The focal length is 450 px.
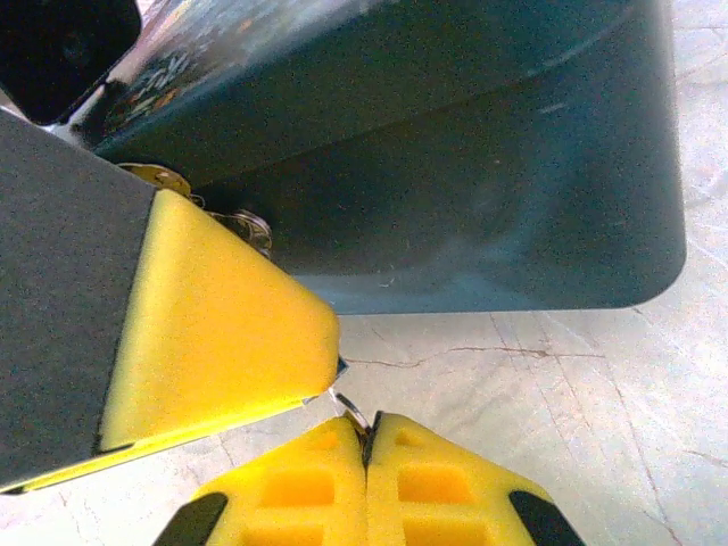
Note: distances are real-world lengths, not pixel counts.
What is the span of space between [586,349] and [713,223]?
0.04 meters

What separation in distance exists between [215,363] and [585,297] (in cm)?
7.4

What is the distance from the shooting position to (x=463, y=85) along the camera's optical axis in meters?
0.06

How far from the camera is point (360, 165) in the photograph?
77 millimetres

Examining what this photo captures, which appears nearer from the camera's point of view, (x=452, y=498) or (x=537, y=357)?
(x=452, y=498)

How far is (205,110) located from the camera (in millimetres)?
70

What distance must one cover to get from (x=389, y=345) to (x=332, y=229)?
0.197ft

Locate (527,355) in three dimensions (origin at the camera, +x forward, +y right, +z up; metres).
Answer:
(0.117, 0.044, -0.021)

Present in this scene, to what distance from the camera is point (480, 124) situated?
6.6cm

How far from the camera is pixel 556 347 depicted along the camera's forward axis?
113 mm

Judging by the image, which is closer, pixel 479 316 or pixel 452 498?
pixel 452 498

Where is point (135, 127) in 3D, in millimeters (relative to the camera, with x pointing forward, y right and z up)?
(78, -39, 26)

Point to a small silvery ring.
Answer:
(349, 405)

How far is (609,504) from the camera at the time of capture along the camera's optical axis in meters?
0.10

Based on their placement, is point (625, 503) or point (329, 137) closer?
point (329, 137)

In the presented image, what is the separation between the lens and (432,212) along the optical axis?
8.4 centimetres

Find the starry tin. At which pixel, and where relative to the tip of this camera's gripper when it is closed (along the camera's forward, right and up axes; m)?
(455, 149), offset (-0.022, 0.014, 0.055)

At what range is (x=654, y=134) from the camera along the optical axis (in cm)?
6.7
